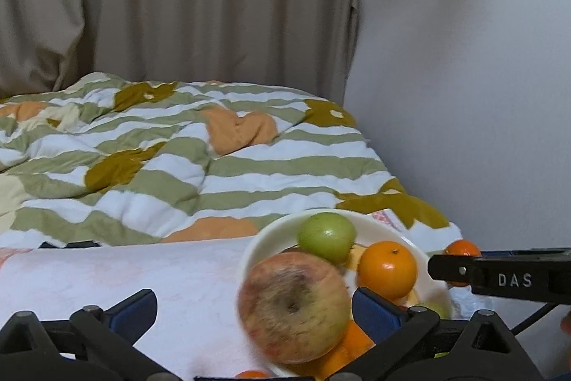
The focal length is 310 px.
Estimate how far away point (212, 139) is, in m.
0.749
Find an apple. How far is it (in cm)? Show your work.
Pixel: (295, 305)
Edge pixels: (245, 331), (344, 282)
Size in the image = √((344 − 245)² + (331 − 282)²) = 110 px
Real size ≈ 6.6 cm
Distance = focal length × real size / size in the image = 310 × 6.6 / 110 = 18.6 cm
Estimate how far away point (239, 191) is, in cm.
68.4
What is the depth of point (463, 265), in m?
0.151
